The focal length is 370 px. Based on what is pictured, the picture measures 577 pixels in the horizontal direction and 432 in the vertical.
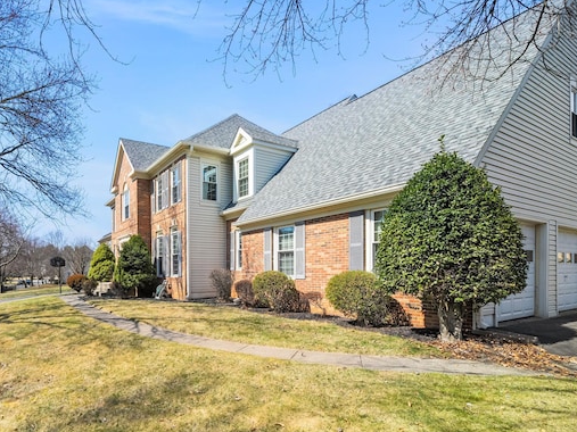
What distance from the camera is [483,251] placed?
21.4 ft

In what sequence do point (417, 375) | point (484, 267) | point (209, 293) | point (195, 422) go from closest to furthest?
point (195, 422), point (417, 375), point (484, 267), point (209, 293)

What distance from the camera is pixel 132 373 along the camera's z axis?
5.55 m

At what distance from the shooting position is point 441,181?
7.09m

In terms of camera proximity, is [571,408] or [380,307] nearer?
[571,408]

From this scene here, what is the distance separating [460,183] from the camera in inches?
276

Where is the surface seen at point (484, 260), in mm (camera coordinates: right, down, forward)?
(3331, 769, 6571)

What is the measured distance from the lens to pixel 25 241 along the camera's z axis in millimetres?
30546

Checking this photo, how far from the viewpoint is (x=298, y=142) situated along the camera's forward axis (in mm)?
17457

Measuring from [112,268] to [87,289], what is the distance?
202 cm

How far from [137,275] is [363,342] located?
41.0 feet

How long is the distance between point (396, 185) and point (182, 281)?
10851mm

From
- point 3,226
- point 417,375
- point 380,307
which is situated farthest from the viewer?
point 3,226

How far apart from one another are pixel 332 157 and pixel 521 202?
586 centimetres

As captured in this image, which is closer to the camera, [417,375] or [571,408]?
[571,408]

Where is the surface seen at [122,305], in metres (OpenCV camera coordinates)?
(-5.68, 3.05, 12.35)

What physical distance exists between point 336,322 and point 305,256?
279 centimetres

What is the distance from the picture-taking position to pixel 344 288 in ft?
29.5

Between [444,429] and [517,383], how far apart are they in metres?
1.78

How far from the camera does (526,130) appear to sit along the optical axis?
31.2ft

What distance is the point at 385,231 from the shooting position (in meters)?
7.77

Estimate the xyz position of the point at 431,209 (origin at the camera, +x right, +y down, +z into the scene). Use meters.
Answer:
(2.64, -0.12, 7.05)

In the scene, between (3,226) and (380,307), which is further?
(3,226)
